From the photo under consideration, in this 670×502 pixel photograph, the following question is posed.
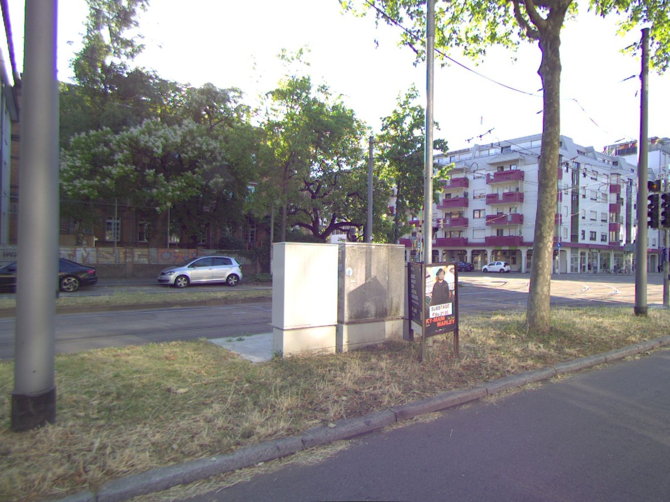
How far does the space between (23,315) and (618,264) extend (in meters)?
64.9

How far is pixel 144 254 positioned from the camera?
82.6 ft

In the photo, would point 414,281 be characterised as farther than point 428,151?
Yes

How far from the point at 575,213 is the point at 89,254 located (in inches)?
2197

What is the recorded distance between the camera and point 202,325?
357 inches

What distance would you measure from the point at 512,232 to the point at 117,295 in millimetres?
49634

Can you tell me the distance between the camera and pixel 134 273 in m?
24.8

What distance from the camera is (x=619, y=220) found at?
203 ft

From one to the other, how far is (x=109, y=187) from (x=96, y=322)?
18107 millimetres

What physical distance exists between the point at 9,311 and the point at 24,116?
4.47 ft

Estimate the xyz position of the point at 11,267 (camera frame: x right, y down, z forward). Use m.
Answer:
(-2.32, 0.12, 3.14)

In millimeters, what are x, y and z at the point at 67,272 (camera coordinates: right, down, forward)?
(-11353, 878, 18388)

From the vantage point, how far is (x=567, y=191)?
2082 inches

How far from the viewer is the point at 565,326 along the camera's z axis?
6.91m

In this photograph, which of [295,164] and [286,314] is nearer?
[286,314]

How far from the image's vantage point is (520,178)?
52.9 meters

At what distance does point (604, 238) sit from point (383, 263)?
6620cm

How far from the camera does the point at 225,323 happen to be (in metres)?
9.27

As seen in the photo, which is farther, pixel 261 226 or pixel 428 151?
pixel 261 226

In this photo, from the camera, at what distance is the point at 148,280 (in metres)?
21.8

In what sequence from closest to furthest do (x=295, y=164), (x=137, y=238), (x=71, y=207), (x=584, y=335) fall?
(x=584, y=335)
(x=295, y=164)
(x=71, y=207)
(x=137, y=238)

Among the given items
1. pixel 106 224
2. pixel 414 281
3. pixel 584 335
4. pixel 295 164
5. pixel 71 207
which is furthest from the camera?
pixel 106 224

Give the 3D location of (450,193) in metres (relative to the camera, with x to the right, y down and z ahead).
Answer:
(17.53, -8.44, 61.41)
